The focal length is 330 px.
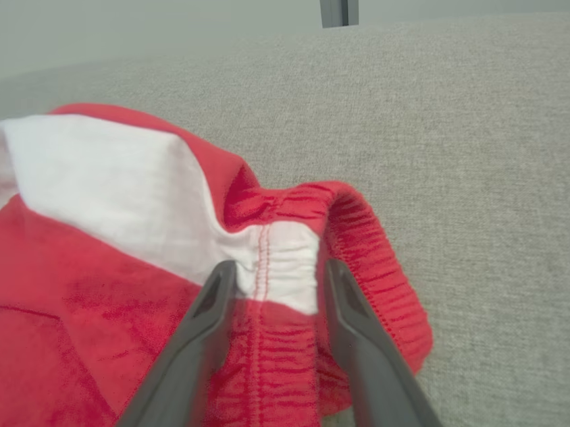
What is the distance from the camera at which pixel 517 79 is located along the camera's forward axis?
0.202 metres

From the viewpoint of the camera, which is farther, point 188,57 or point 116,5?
point 116,5

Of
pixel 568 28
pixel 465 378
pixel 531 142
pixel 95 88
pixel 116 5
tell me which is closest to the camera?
pixel 465 378

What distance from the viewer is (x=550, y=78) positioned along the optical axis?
0.653ft

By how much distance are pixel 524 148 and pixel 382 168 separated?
0.067 m

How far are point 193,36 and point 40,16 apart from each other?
368 millimetres

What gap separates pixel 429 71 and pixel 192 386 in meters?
0.232

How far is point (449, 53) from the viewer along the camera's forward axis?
0.240 metres

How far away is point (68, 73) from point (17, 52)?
2.158 feet

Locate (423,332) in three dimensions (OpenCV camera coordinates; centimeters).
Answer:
(4.6, 4.0, 11.0)

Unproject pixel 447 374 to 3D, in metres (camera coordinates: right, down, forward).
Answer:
(0.053, 0.053, 0.107)

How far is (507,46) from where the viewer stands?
0.236 meters

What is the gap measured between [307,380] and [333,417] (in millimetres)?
29

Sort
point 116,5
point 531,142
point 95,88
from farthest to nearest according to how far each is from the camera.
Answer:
point 116,5 > point 95,88 > point 531,142

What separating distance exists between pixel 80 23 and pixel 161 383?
902mm

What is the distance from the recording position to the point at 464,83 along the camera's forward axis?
20.8 cm

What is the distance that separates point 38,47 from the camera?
2.617 feet

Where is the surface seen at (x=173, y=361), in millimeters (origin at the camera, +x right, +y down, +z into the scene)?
(-24, 32, 69)

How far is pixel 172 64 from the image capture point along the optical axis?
1.068 feet

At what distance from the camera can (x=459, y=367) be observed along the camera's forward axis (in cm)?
10.8

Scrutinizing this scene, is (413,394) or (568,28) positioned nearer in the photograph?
(413,394)

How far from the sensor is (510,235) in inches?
5.26

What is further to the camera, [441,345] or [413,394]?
[441,345]
